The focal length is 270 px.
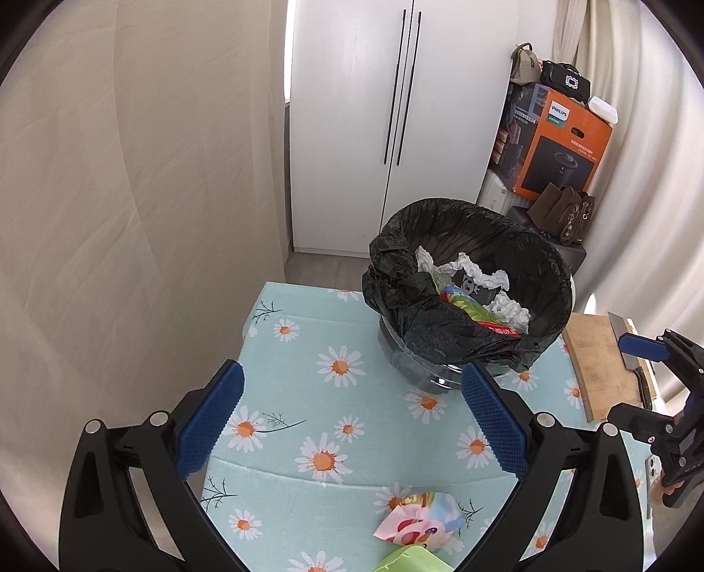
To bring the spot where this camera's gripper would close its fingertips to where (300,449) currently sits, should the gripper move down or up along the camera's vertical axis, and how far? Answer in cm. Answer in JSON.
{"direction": "down", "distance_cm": 16.1}

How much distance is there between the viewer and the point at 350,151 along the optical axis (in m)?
1.172

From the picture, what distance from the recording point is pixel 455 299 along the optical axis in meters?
0.321

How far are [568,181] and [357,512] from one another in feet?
4.541

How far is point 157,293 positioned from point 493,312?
56.1cm

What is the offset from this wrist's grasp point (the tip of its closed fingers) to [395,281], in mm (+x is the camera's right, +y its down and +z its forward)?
(39, -39, 105)

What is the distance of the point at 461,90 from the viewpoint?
0.903 meters

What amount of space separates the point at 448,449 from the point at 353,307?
0.863 ft

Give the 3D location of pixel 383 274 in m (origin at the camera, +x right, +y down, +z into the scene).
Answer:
(0.029, -0.010, 0.242)

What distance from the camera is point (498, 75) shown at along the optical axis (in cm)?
80.5

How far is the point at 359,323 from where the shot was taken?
0.421 meters

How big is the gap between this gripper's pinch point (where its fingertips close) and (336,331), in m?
0.280

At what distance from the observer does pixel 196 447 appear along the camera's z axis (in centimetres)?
6.4

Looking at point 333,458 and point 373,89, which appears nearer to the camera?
point 333,458

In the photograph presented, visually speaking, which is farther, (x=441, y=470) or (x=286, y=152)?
(x=286, y=152)

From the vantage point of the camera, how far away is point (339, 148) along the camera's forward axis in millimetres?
1165

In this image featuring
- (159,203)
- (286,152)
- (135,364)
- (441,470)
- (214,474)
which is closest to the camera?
(214,474)

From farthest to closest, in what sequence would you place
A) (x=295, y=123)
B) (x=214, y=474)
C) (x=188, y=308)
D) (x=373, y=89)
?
(x=295, y=123), (x=373, y=89), (x=188, y=308), (x=214, y=474)

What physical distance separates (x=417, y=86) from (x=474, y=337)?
3.863ft

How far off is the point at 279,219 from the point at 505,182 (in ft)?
3.613

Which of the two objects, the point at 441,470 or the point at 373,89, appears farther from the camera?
the point at 373,89

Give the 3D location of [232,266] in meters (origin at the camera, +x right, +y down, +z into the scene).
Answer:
(-0.355, -0.058, 0.757)

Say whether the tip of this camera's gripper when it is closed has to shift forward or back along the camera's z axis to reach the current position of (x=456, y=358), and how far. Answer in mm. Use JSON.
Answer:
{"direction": "forward", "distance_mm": 91}

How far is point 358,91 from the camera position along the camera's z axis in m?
0.961

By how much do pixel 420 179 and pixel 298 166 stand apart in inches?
24.11

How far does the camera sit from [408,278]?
0.225 meters

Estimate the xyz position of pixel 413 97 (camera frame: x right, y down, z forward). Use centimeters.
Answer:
(27.4, -83.3, 96.0)
